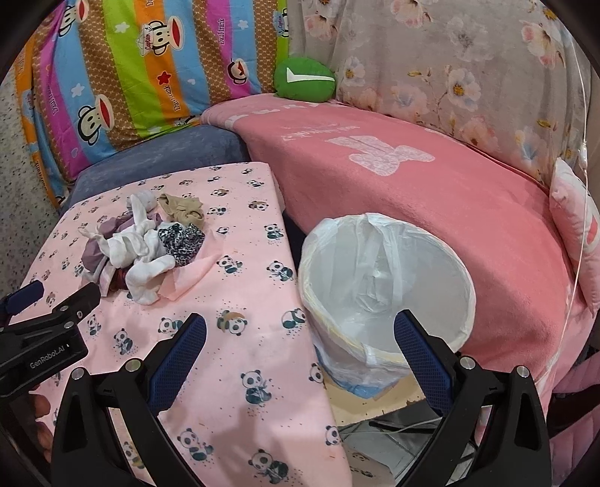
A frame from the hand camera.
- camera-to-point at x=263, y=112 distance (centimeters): 81.0
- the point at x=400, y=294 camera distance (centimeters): 41.8
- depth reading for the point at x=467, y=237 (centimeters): 30.3
